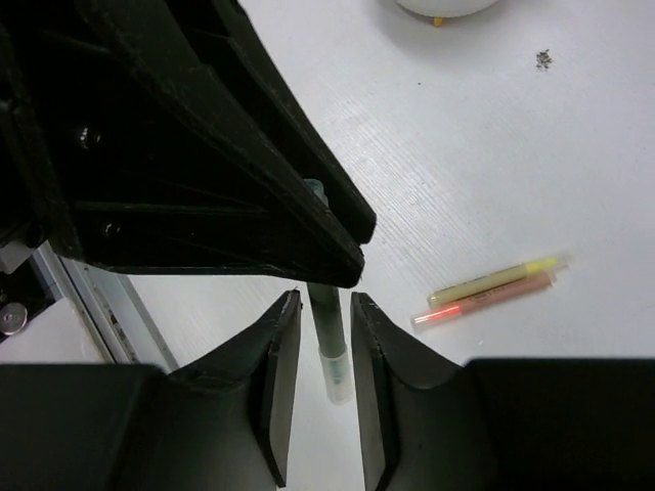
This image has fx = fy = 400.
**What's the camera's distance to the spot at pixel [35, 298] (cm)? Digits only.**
37.4

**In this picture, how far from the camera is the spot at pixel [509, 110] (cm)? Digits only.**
36.8

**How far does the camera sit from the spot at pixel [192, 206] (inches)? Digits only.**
4.1

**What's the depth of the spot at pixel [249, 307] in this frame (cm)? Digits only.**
35.0

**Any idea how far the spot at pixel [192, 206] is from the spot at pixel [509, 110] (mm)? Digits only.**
352

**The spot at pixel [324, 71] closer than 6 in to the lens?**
No

